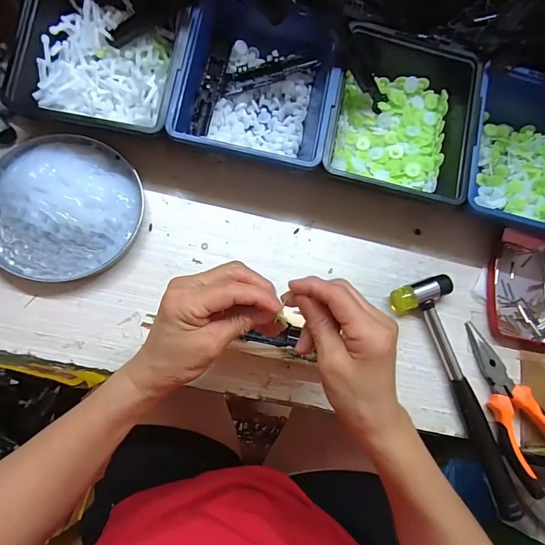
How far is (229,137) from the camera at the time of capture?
0.370 m

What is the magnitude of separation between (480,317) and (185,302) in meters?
0.320

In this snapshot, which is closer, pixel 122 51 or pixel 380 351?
pixel 380 351

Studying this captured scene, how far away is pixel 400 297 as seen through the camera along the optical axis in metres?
0.376

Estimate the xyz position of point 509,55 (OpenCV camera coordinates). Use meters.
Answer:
(0.239, -0.219, 0.379)

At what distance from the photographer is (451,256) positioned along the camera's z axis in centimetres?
41.5

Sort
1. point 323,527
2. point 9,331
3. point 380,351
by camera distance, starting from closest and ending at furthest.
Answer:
point 380,351
point 9,331
point 323,527

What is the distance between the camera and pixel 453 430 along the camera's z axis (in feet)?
1.211

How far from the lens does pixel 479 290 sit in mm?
408

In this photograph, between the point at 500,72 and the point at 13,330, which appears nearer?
the point at 13,330

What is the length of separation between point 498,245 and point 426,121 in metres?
0.159

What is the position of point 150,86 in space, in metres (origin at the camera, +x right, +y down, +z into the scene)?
(-0.122, -0.186, 0.375)

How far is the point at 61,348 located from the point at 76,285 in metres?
0.059

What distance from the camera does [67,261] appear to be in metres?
0.357

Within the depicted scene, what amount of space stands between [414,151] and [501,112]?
4.86 inches

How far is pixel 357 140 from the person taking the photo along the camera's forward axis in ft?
1.337

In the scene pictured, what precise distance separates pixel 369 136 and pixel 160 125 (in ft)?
0.730

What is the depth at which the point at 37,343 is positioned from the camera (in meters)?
0.335

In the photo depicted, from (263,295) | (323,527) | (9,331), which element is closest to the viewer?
(263,295)

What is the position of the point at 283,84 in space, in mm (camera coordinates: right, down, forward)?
(12, -206, 411)

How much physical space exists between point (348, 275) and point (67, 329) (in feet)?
0.908

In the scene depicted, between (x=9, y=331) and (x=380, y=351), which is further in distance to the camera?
(x=9, y=331)

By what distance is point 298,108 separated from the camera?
413 millimetres
